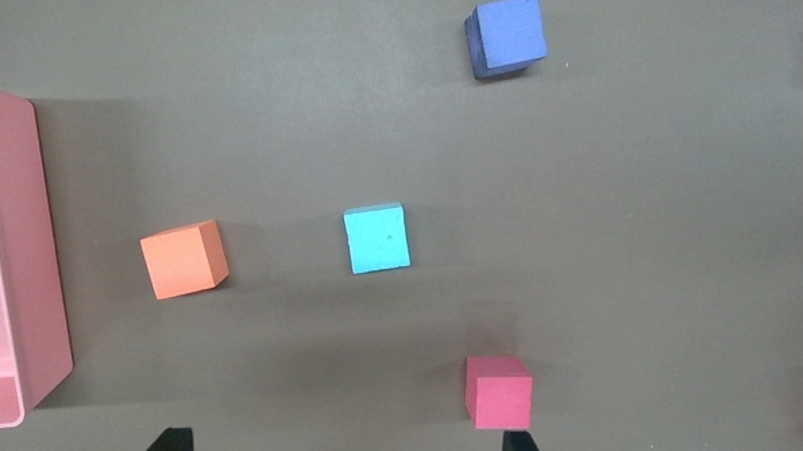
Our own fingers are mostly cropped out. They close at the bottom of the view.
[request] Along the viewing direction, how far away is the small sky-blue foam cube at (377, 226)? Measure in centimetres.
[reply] 51.1 centimetres
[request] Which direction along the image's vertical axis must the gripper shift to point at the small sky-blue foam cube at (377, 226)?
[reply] up
